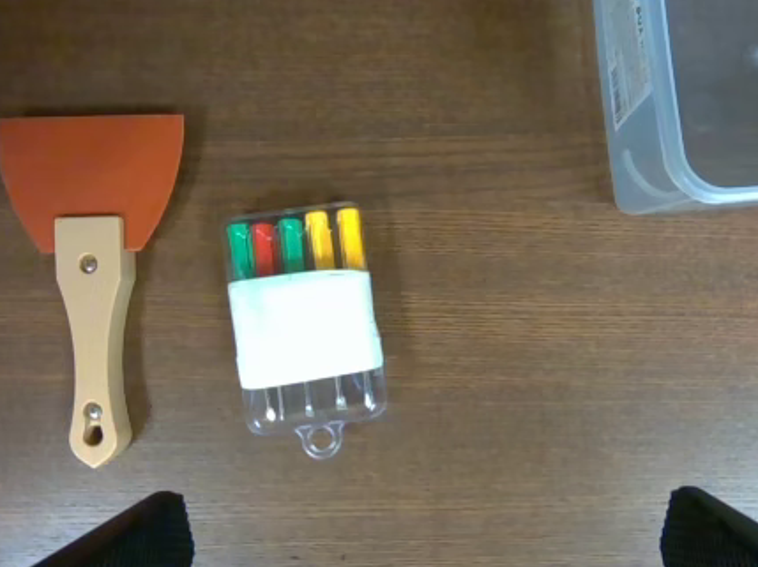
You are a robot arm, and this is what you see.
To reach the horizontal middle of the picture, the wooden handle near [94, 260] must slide right.
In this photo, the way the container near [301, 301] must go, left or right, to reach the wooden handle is left.
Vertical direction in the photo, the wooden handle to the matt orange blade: up.
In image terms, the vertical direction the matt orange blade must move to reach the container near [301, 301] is down.
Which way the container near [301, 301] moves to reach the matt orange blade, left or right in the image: left.
